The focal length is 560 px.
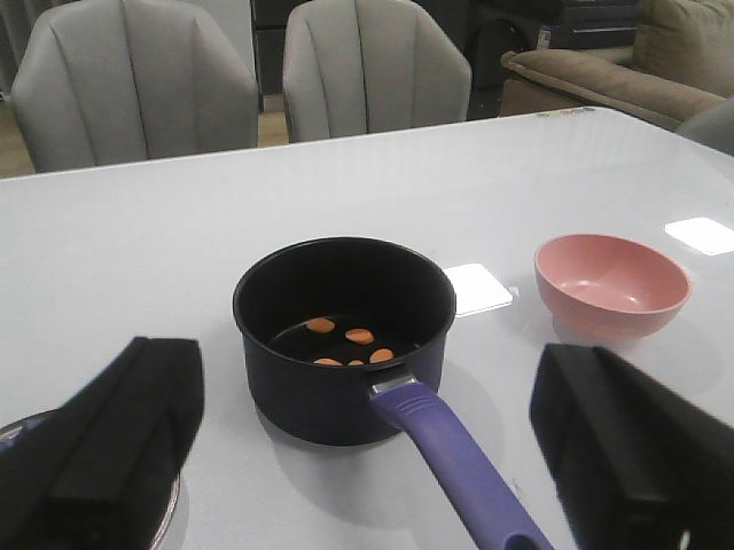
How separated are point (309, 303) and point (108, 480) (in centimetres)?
44.9

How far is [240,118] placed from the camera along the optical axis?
4.055ft

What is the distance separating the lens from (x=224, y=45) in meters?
1.216

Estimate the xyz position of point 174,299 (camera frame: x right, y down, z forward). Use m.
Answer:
(-0.193, 0.050, 0.563)

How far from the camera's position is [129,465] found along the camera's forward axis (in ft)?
0.237

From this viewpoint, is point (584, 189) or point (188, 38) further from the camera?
point (188, 38)

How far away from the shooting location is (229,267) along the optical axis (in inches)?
24.24

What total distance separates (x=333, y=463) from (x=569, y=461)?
34.1cm

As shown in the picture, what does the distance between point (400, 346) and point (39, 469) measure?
43.9cm

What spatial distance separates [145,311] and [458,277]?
0.320 metres

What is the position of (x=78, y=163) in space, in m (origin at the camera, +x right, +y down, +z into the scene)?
(-0.594, -0.177, 1.164)

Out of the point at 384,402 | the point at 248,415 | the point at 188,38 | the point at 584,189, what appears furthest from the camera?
the point at 188,38

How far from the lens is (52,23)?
43.96 inches

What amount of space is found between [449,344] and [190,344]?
43.1 cm

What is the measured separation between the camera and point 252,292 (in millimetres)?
461

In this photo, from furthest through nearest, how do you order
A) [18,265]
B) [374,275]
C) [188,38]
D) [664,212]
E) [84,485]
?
1. [188,38]
2. [664,212]
3. [18,265]
4. [374,275]
5. [84,485]

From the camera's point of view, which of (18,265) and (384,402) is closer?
(384,402)

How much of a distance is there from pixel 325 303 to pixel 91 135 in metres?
0.903

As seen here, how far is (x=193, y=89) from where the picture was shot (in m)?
1.234

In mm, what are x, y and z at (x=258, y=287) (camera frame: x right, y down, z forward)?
(-91, 31, 468)

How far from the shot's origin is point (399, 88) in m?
1.397

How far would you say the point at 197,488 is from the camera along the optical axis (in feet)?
1.260

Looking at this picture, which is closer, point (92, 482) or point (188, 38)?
point (92, 482)
